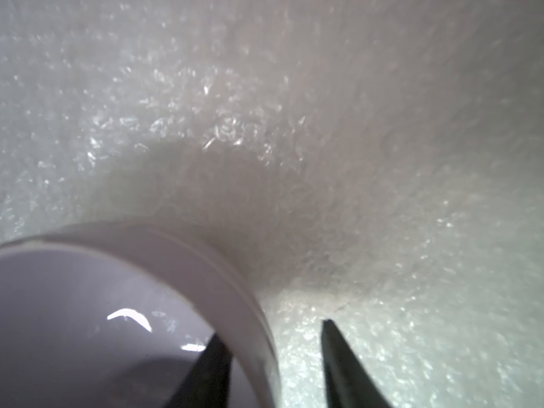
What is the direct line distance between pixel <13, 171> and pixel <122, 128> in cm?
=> 7.1 cm.
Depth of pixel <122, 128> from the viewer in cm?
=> 11.9 cm.
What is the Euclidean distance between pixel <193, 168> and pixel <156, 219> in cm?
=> 3.5 cm.
